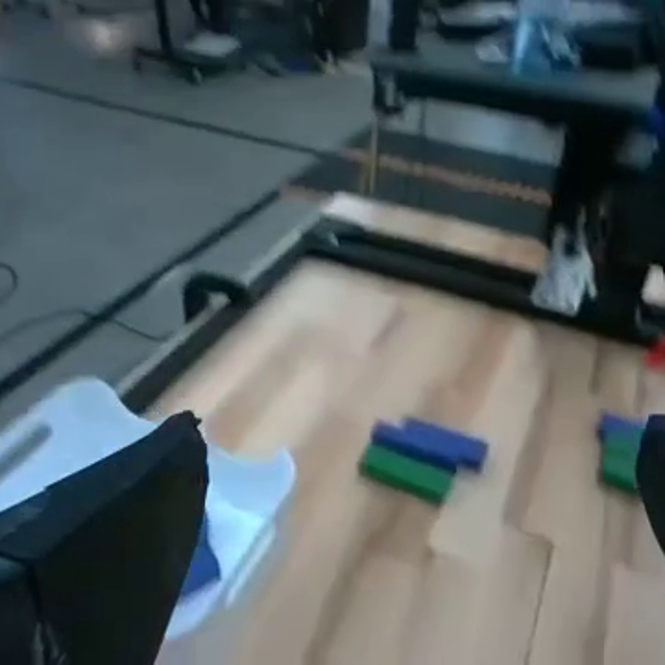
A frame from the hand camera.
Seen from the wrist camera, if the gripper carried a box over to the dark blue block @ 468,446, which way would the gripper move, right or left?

right

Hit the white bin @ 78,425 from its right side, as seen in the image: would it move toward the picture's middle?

no

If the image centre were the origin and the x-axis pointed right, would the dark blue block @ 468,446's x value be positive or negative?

positive

